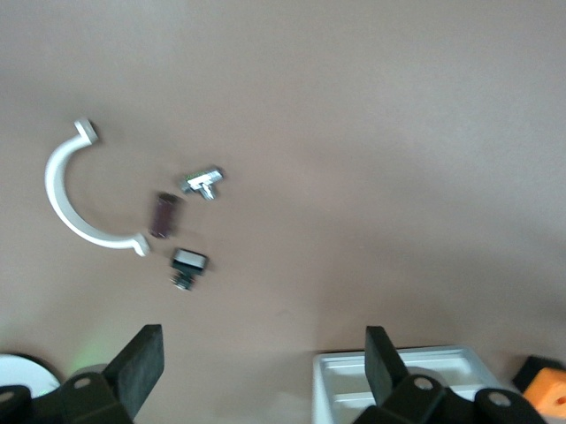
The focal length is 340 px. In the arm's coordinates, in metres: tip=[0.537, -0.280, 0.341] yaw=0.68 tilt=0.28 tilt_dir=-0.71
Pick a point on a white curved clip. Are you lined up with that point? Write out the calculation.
White curved clip: at (60, 198)
Going straight down, the gripper lands at: (265, 174)
Error right in the picture ~ -0.290 m
Error up in the picture ~ -0.024 m
Picture right, in the arm's axes = (cos(yaw), sin(yaw)) = (cos(0.68), sin(0.68)) = (0.778, 0.629)
Picture up, in the arm's axes = (-sin(yaw), cos(yaw)) = (-0.629, 0.778)
Move = error right * picture right + error up * picture up = -0.290 * (0.778, 0.629) + (-0.024) * (-0.629, 0.778) = (-0.211, -0.201) m
New position = tip + move = (0.537, -0.280) + (-0.211, -0.201) = (0.326, -0.481) m
Length of the move = sqrt((-0.211)**2 + (-0.201)**2) = 0.291 m
Lined up (within 0.02 m)? 0.291 >= 0.02, so no
